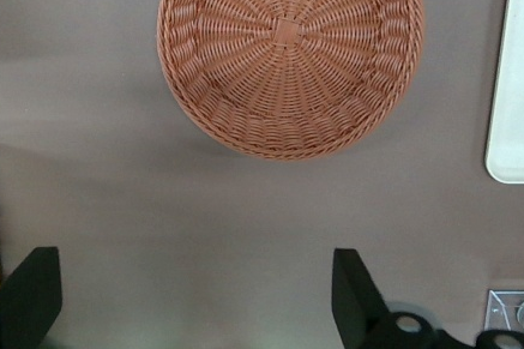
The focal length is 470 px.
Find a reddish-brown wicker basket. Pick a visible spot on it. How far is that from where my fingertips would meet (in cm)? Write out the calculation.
Where the fingertips would meet: at (200, 256), depth ≈ 16.3 cm
Reddish-brown wicker basket: at (291, 28), depth ≈ 54.7 cm
Ahead = object depth − fingertip depth = 54.7 − 16.3 = 38.4 cm
Right of the fingertips ≈ 7.9 cm
Down from the fingertips ≈ -14.5 cm
Total distance = √(ahead² + right² + down²) = √(38.4² + 7.9² + (-14.5)²) = 41.8 cm
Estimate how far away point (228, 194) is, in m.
0.624
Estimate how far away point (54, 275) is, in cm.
14.6
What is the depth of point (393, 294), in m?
0.656
